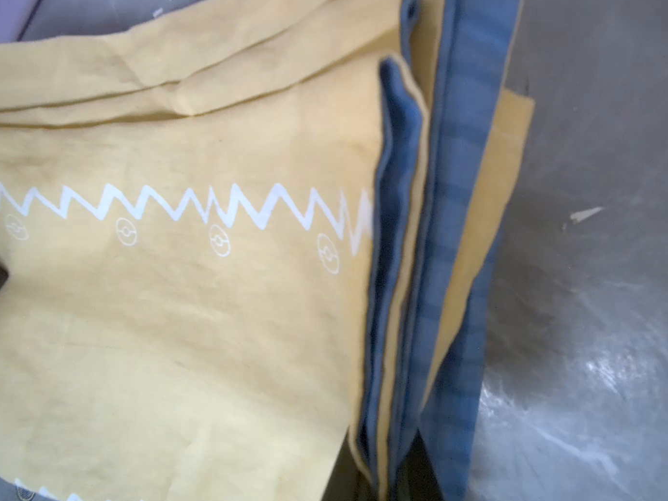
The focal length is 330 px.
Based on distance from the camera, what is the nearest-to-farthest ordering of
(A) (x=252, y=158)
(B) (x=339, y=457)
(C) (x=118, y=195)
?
(B) (x=339, y=457) < (A) (x=252, y=158) < (C) (x=118, y=195)

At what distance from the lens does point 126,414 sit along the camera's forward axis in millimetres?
145

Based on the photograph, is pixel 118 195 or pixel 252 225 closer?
pixel 252 225

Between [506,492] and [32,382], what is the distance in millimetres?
203

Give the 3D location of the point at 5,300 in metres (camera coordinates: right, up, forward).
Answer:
(-0.146, -0.021, 0.167)

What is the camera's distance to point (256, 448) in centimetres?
12.0

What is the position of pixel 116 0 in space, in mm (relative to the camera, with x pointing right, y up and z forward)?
(-95, 104, 156)

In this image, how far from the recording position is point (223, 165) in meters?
0.11

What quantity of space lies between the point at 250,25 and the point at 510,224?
0.10 metres

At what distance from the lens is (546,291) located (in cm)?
9.8

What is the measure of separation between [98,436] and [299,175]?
0.14 m

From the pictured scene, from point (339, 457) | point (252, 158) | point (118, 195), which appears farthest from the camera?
point (118, 195)

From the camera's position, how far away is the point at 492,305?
10.7 cm

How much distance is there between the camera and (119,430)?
14.7 centimetres

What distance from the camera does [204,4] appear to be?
12.5 centimetres

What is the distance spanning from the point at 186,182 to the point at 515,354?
0.13 m

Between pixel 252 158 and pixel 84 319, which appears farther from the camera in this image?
pixel 84 319

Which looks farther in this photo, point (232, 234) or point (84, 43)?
point (84, 43)

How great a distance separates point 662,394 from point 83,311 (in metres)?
0.21

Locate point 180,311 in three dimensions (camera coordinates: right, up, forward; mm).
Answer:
(-56, -21, 129)

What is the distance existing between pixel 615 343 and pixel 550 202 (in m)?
0.05

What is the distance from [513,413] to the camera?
10.9 centimetres

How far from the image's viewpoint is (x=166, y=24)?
13.2cm
